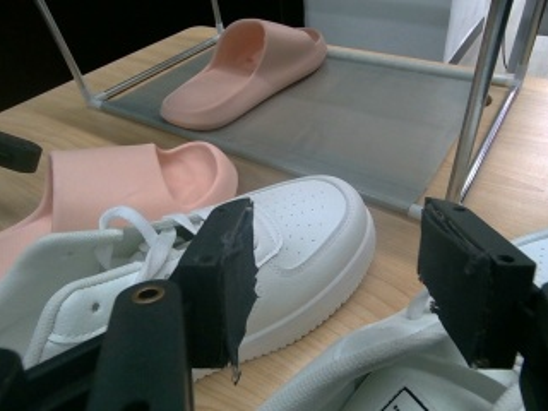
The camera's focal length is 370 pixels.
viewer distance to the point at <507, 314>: 2.7 inches
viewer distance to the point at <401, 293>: 9.6 inches
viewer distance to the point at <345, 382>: 4.8 inches
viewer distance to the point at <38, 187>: 15.8 inches
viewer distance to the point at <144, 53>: 25.4 inches
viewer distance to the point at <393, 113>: 15.8 inches
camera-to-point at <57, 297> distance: 5.9 inches
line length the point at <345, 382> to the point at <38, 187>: 15.4 inches
